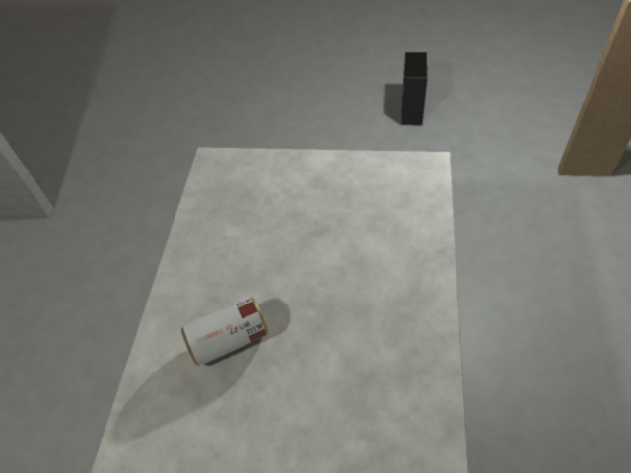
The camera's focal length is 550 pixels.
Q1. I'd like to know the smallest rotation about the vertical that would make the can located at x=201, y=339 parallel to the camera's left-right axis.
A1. 25 degrees

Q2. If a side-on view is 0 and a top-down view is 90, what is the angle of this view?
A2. 53 degrees

